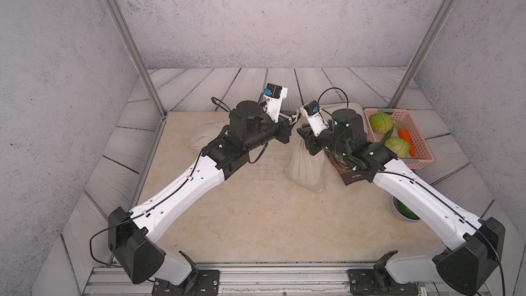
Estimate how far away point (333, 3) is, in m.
0.877
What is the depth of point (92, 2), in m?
0.778
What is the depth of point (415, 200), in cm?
46.4
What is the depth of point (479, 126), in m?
0.758
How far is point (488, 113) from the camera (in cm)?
72.7
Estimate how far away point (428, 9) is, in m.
0.893
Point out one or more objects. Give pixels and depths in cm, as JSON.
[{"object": "green cucumber", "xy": [388, 134], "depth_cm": 111.7}, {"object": "aluminium base rail", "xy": [233, 284], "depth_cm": 75.7}, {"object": "orange carrot", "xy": [404, 133], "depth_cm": 110.4}]
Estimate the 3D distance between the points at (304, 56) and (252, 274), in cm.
85.1
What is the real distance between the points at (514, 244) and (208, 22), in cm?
118.7
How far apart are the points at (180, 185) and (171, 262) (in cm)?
21.1
